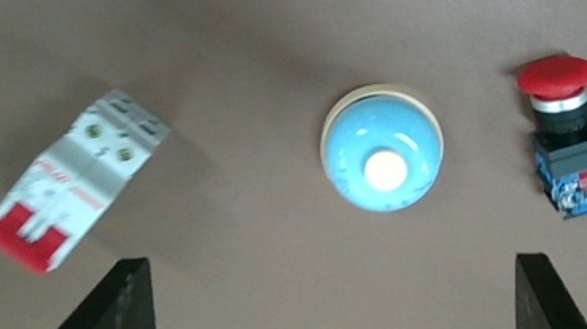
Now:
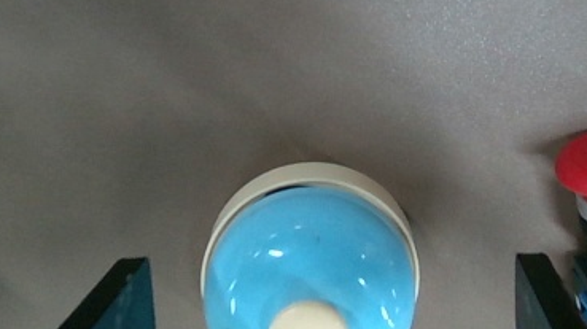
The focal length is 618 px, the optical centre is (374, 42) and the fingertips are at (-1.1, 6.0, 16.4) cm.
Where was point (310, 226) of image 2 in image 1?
[382, 116]
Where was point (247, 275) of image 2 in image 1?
[350, 142]
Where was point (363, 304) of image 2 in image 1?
[413, 153]
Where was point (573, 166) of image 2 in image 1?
[528, 79]
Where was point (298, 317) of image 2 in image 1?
[380, 158]
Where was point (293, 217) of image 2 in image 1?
[372, 112]
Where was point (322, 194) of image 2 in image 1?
[386, 100]
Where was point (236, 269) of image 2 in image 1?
[344, 139]
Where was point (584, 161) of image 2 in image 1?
[533, 76]
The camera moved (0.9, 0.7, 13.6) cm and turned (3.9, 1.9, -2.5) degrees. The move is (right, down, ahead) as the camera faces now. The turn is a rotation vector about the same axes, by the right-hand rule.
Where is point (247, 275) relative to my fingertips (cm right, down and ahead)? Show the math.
In image 1: (350, 142)
Lens distortion: small
With the camera's turn undone = (350, 142) rotated by (-3.9, -1.9, 2.5) degrees = (324, 184)
Shift in y = 184 - 275 = -91 px
Pixels from centre = 184 - 42 = 142 px
Depth = (focal length · move down - pixels from centre · move ahead) / shift = (618 · 0.7 - 142 · 13.6) / (-91) = (432.6 - 1931.2) / (-91) = -1498.6 / (-91) = 16.5 cm
Right of the camera = (x - centre x) · depth / focal length = (247 - 374) · 16.5 / 618 = -3.4 cm
Down from the camera = (y - centre y) · depth / focal length = (275 - 42) · 16.5 / 618 = 6.2 cm
From the fingertips = (right, down, depth) - fingertips = (-3.4, 6.2, 16.5) - (-1.1, 6.0, 16.4) = (-2.3, 0.2, 0.1) cm
Between the fingers? maybe
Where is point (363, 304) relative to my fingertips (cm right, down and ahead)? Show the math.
In image 1: (413, 153)
Lens distortion: small
With the camera's turn undone = (413, 153) rotated by (-3.9, -1.9, 2.5) degrees = (387, 198)
Shift in y = 198 - 304 = -106 px
Pixels from centre = 198 - 42 = 156 px
Depth = (focal length · move down - pixels from centre · move ahead) / shift = (618 · 0.7 - 156 · 13.6) / (-106) = (432.6 - 2121.6) / (-106) = -1689 / (-106) = 15.9 cm
Right of the camera = (x - centre x) · depth / focal length = (363 - 374) · 15.9 / 618 = -0.3 cm
Down from the camera = (y - centre y) · depth / focal length = (304 - 42) · 15.9 / 618 = 6.7 cm
From the fingertips = (right, down, depth) - fingertips = (-0.3, 6.7, 15.9) - (-1.1, 6.0, 16.4) = (0.8, 0.7, -0.5) cm
Between the fingers? yes
